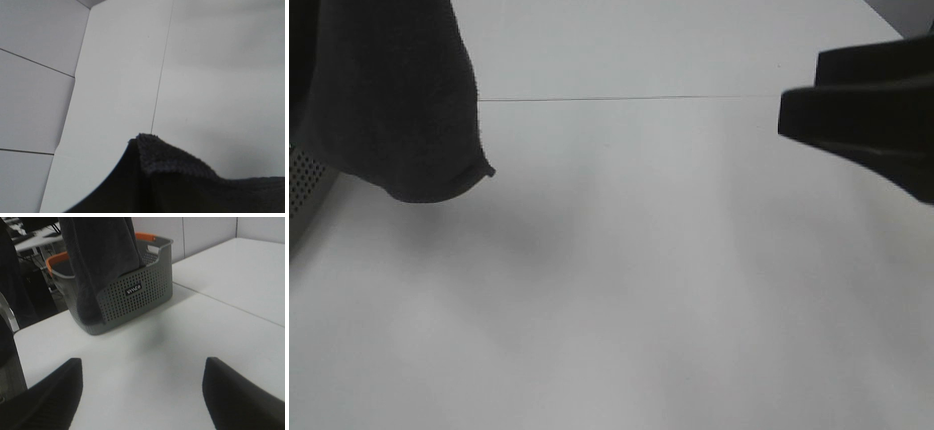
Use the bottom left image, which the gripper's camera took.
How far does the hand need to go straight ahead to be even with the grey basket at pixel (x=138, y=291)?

about 43.9 cm

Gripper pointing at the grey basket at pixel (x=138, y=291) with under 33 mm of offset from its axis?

no

